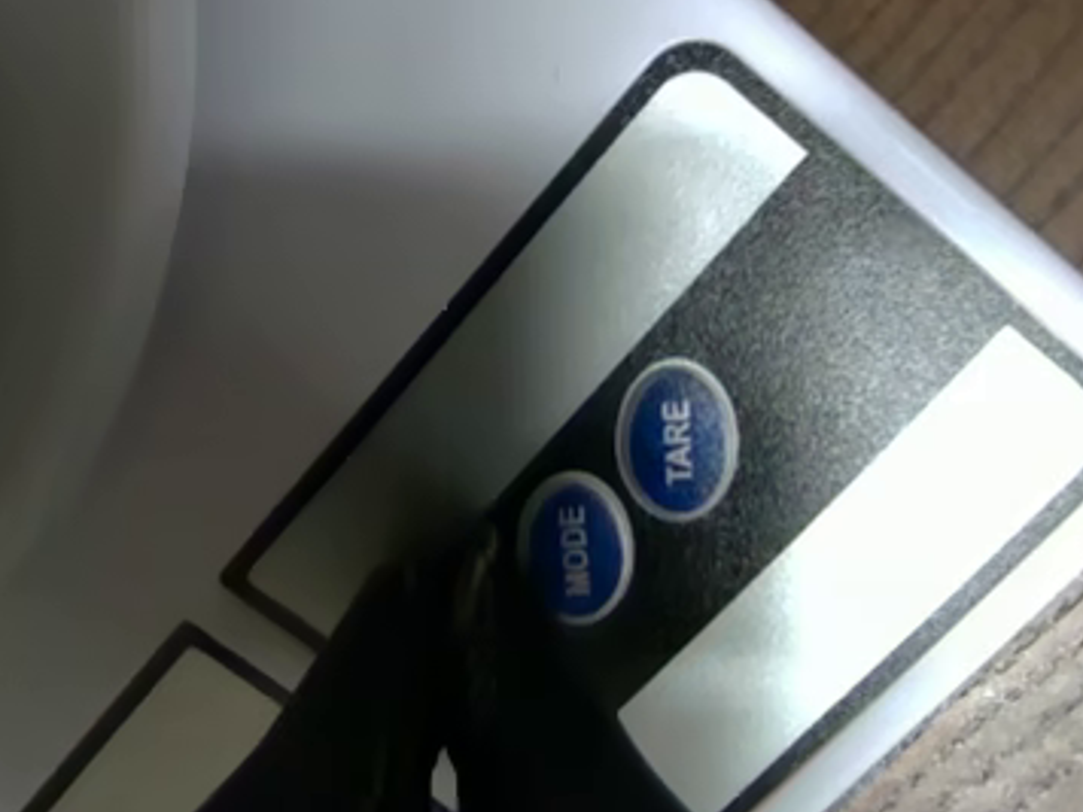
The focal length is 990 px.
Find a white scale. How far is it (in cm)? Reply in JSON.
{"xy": [530, 202], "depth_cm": 8.7}
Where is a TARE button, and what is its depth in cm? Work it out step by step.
Pixel: (679, 421)
Edge pixels: (678, 360), (678, 521)
Size in pixels = 521 − 360 = 161 px
Physical size ≈ 1.5 cm
Depth = focal length × physical size ÷ size in pixels = 990 × 1.5 ÷ 161 = 9.2 cm
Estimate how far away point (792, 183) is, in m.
0.085
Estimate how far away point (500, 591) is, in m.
0.087
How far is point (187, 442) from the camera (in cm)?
9.3
